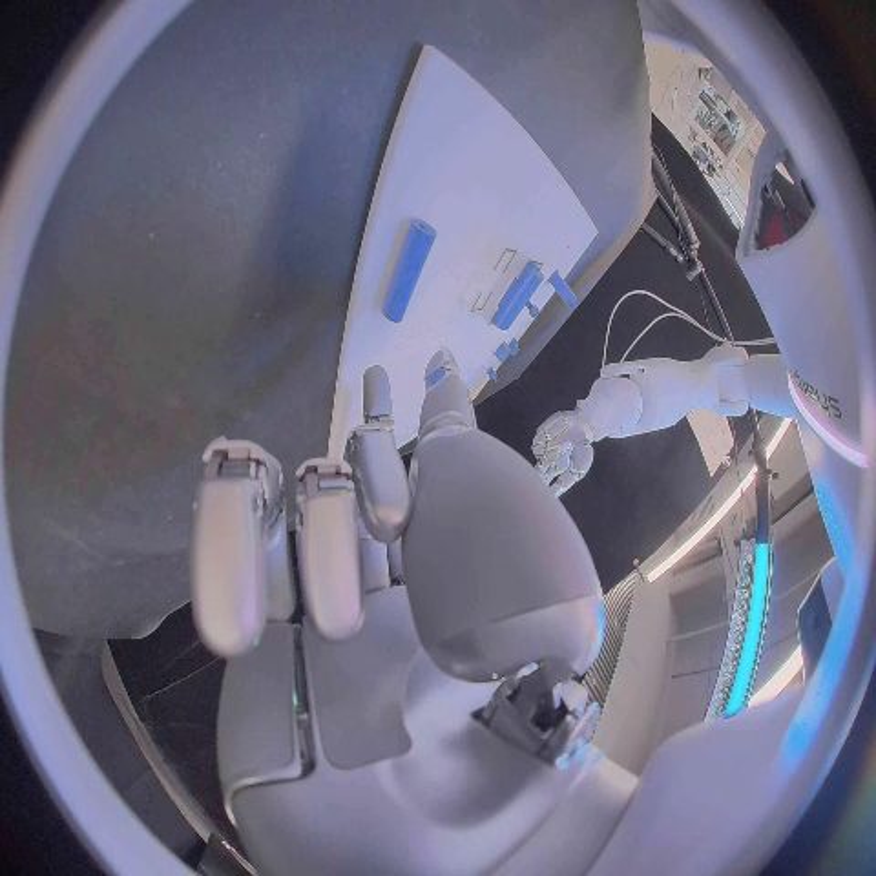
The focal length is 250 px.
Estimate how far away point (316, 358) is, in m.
0.15
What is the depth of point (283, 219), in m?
0.07
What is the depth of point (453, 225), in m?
0.13
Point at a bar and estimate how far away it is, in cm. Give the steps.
Position in the image: (409, 269)
Opposite edges: (393, 319), (424, 224)
Size in the image = √((424 − 393)² + (319 − 224)²) = 100 px
Real size ≈ 4.7 cm
Distance = focal length × real size / size in the image = 250 × 4.7 / 100 = 11.8 cm
